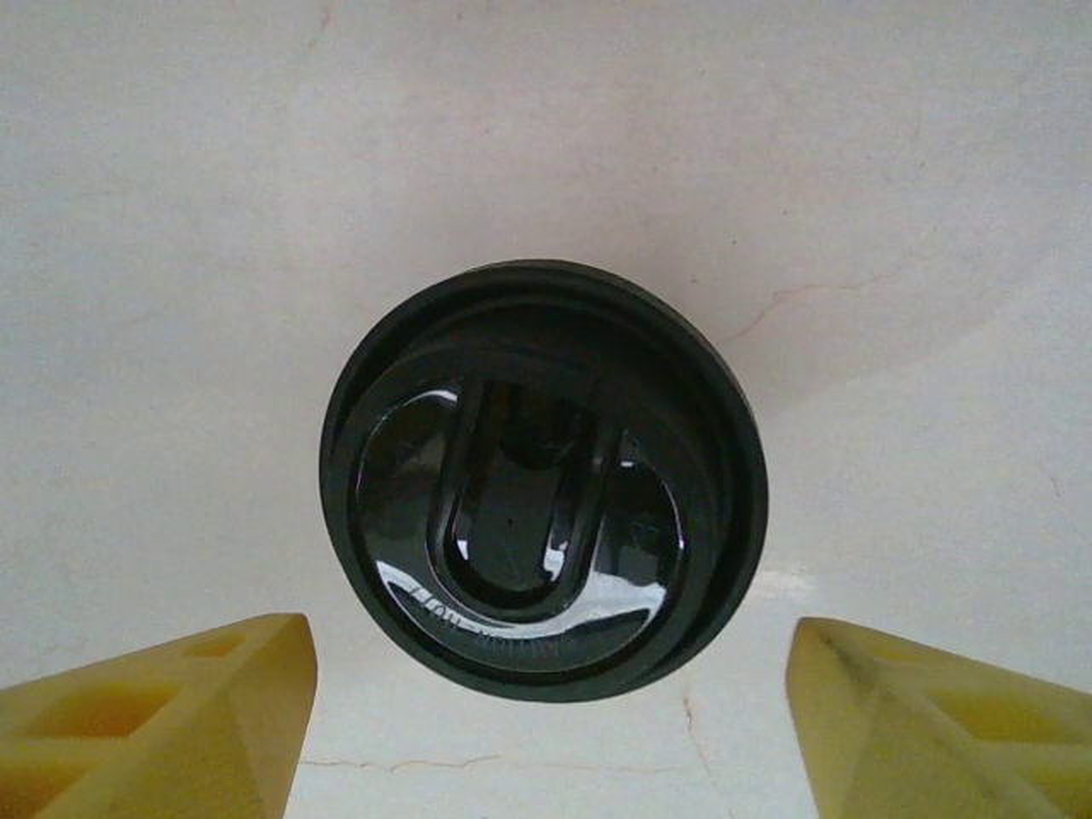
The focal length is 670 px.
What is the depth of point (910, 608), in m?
0.210
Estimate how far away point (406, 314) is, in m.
0.128
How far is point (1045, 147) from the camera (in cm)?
17.4
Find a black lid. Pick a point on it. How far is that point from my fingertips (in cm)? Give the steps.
Where the fingertips would meet: at (552, 649), depth ≈ 9.4 cm
Black lid: at (543, 470), depth ≈ 11.2 cm
Forward = object depth - fingertip depth = 11.2 - 9.4 = 1.8 cm
Right of the fingertips ≈ -0.1 cm
Down from the fingertips ≈ -2.3 cm
Straight-line distance = √(forward² + right² + down²) = √(1.8² + (-0.1)² + (-2.3)²) = 2.9 cm
